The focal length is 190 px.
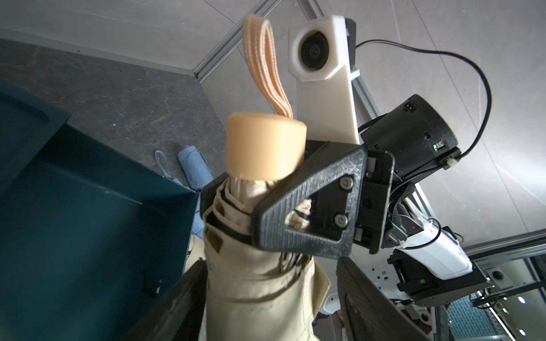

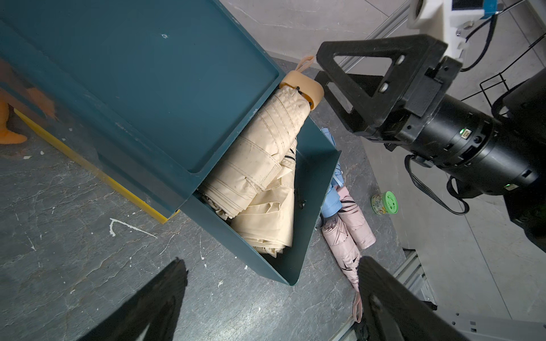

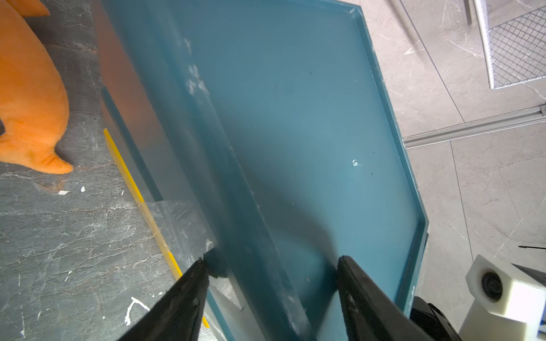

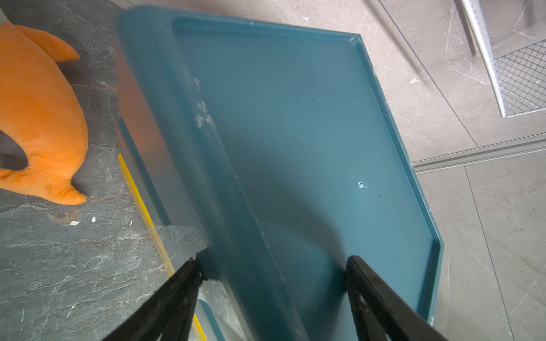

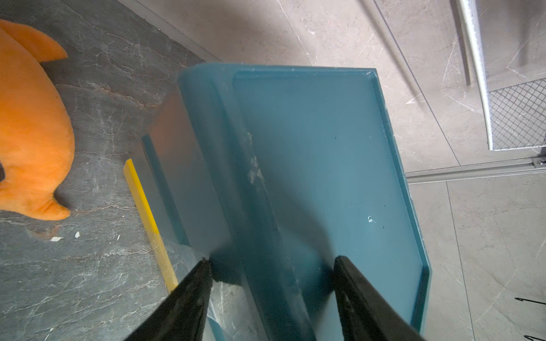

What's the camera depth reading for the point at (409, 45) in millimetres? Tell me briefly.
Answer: That's 296 millimeters.
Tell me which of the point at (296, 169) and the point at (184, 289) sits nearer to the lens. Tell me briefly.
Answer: Should be the point at (184, 289).
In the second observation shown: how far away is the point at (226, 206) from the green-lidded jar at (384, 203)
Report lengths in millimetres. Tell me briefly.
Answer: The distance is about 604 millimeters.
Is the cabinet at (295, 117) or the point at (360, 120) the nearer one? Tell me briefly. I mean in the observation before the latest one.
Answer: Going with the cabinet at (295, 117).
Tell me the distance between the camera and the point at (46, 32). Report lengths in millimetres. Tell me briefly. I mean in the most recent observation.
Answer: It's about 200 millimeters away.
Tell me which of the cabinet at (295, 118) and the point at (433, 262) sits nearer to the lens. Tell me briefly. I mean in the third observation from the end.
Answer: The cabinet at (295, 118) sits closer.
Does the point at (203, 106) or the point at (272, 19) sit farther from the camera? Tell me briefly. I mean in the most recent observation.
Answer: I think the point at (272, 19).
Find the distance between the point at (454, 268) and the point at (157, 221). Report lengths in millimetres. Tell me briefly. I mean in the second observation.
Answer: It's about 878 millimeters.
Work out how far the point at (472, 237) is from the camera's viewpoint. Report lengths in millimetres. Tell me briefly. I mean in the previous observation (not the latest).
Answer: I'd say 595 millimeters.
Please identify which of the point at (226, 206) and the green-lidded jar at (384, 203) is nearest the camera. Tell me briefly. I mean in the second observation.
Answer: The point at (226, 206), I think.
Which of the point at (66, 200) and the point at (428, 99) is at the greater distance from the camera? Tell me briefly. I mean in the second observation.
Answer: Looks like the point at (66, 200).
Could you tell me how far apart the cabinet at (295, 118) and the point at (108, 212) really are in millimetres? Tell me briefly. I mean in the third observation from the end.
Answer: Roughly 236 millimeters.
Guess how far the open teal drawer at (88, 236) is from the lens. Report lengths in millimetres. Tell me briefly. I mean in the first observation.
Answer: Its depth is about 179 millimeters.
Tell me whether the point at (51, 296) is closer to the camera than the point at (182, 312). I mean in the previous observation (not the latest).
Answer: nope
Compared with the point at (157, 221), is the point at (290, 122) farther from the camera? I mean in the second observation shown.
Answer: nope
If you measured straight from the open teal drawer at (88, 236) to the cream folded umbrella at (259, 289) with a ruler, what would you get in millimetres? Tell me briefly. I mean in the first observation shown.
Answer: I get 199 millimeters.
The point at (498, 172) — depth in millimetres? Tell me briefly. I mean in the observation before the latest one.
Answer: It's 581 millimeters away.
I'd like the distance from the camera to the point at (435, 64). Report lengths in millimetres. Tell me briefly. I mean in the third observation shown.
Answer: 410 millimeters from the camera.
